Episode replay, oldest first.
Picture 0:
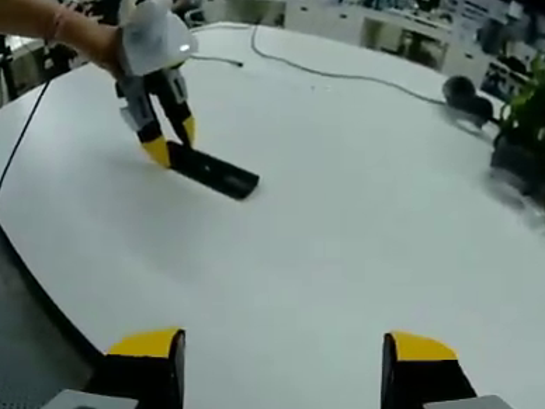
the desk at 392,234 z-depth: 32.2 centimetres
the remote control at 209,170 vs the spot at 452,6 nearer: the remote control at 209,170
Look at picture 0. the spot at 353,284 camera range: 27.2 centimetres
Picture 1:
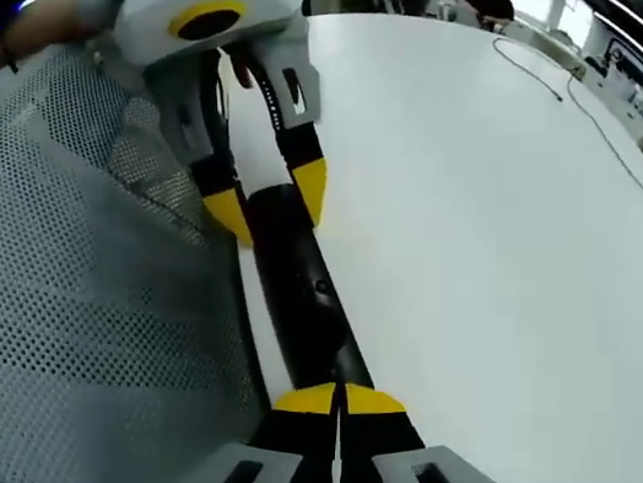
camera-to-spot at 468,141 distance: 22.4 centimetres
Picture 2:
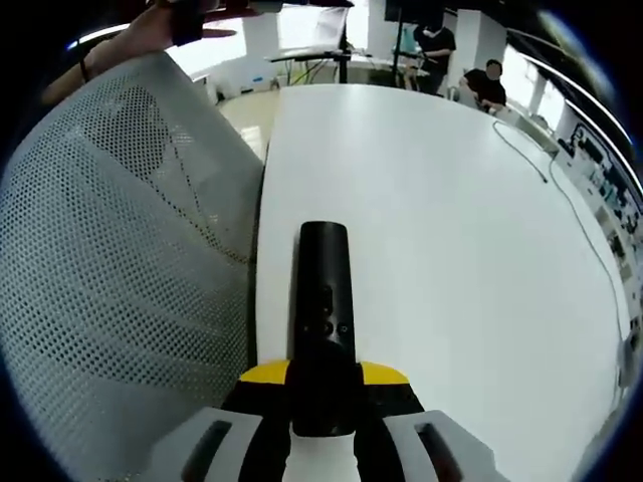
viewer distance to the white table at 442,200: 20.6 centimetres
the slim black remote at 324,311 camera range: 12.8 centimetres
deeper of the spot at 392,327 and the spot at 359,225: the spot at 359,225
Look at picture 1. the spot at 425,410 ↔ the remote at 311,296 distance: 9.9 centimetres
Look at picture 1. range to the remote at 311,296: 15.1 centimetres
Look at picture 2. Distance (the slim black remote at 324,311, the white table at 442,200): 18.4 centimetres
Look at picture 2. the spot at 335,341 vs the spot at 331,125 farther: the spot at 331,125
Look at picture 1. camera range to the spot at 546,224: 17.4 centimetres
